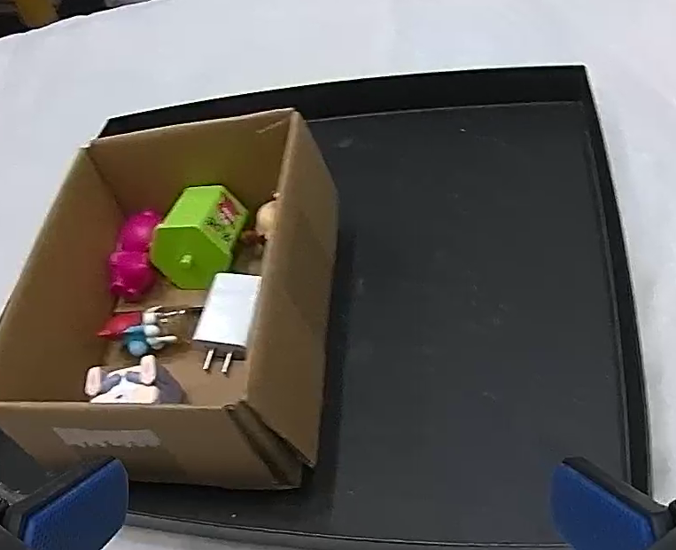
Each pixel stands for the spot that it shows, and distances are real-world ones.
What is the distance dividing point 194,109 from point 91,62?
252 mm

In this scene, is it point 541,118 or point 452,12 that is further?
point 452,12

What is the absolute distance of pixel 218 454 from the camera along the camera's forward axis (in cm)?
30.3

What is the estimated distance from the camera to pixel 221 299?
1.309 ft

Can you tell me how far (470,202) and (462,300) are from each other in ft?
0.267

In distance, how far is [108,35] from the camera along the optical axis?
744 mm

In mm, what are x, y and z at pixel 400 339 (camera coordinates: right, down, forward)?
(37, 38, 391)

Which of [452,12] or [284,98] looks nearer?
[284,98]

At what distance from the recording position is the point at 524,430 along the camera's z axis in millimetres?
339

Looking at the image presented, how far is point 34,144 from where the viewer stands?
63.6 centimetres

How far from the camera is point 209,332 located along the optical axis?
38.9cm

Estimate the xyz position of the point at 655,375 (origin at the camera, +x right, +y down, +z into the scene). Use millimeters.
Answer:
(176, 55, 333)

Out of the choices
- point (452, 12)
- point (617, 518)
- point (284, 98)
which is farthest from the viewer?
point (452, 12)

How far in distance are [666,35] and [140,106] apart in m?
0.499

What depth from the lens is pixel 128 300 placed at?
0.436m

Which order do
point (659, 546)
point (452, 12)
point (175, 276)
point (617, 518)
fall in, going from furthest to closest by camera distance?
point (452, 12) → point (175, 276) → point (617, 518) → point (659, 546)

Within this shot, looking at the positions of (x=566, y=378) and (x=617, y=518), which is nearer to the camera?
(x=617, y=518)

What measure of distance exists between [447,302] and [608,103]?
0.222m

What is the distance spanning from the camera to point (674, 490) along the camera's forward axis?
29.0 centimetres

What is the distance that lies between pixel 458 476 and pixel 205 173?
0.827 ft

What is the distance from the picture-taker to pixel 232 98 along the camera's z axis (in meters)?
0.538

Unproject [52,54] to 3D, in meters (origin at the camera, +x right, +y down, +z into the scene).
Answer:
(-0.364, -0.284, 0.757)

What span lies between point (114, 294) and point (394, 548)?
25.9 centimetres
